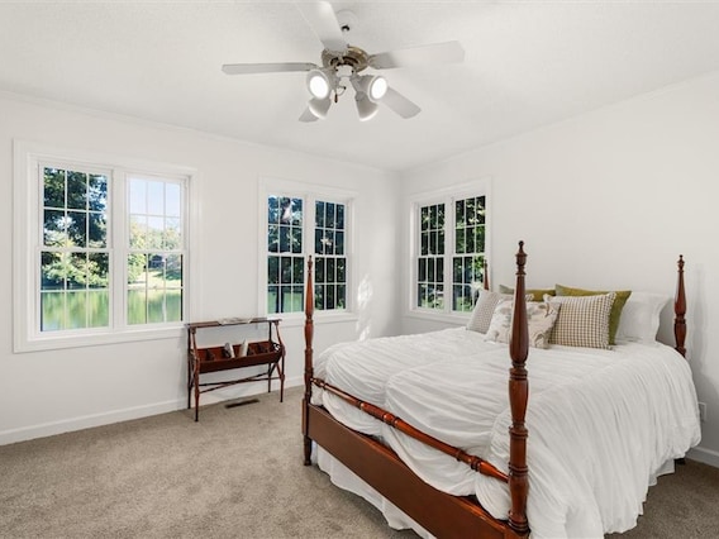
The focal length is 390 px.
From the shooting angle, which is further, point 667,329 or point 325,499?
point 667,329

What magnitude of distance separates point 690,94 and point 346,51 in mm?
2537

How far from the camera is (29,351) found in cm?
311

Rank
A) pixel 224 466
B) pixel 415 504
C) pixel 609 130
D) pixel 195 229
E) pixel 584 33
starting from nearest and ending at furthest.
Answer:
pixel 415 504
pixel 584 33
pixel 224 466
pixel 609 130
pixel 195 229

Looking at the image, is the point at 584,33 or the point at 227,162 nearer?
the point at 584,33

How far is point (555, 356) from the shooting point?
94.5 inches

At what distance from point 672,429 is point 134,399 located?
4.02 m

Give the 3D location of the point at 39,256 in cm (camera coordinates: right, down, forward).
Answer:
(-265, -11, 327)

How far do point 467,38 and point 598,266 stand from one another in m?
2.15

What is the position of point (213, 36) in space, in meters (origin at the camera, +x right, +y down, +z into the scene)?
(-0.84, -1.34, 2.26)

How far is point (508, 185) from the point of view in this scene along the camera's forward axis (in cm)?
400

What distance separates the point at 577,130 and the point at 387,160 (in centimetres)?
205

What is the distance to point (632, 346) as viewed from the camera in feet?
8.64

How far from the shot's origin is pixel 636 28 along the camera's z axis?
217cm

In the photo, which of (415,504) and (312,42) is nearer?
(415,504)

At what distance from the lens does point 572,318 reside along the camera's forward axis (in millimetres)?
2697

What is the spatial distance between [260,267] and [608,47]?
3.44m

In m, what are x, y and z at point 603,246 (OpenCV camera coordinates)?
(2.02, -0.19, 3.27)

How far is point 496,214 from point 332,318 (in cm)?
220

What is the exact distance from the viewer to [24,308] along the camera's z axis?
310cm

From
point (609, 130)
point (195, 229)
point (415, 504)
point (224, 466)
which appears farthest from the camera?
point (195, 229)

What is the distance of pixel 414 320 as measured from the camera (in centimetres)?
509

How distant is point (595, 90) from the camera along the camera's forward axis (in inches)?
115
